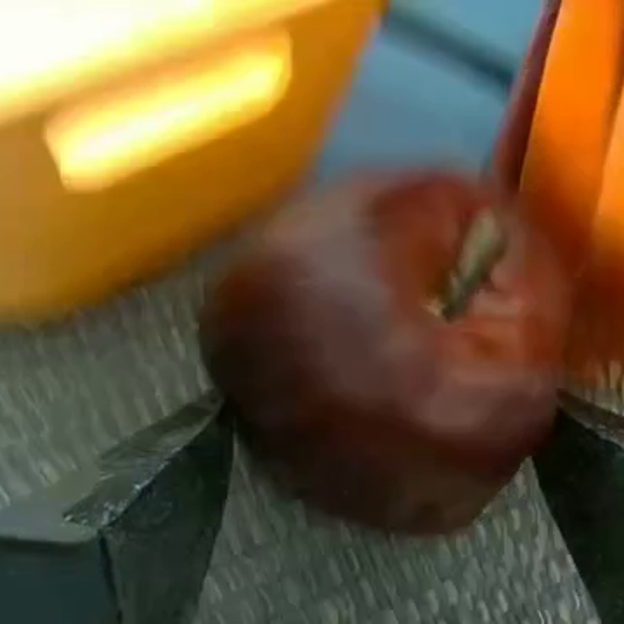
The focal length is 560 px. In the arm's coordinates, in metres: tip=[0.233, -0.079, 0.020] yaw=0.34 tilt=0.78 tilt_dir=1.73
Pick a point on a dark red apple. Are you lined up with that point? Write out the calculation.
Dark red apple: pixel (390, 397)
Spot straight below the gripper: (380, 415)
Error right in the image: about -0.006 m
Error up in the image: about -0.004 m
Image right, in the arm's axes = (cos(yaw), sin(yaw)) = (cos(0.34), sin(0.34)) = (0.943, 0.333)
Image up, in the arm's axes = (-sin(yaw), cos(yaw)) = (-0.333, 0.943)
Move = error right * image right + error up * image up = -0.006 * (0.943, 0.333) + (-0.004) * (-0.333, 0.943) = (-0.004, -0.006) m
New position = tip + move = (0.233, -0.079) + (-0.004, -0.006) = (0.229, -0.085) m
Length of the move = sqrt((-0.004)^2 + (-0.006)^2) = 0.007 m
Lined up (within 0.02 m)? 0.007 < 0.02, so yes
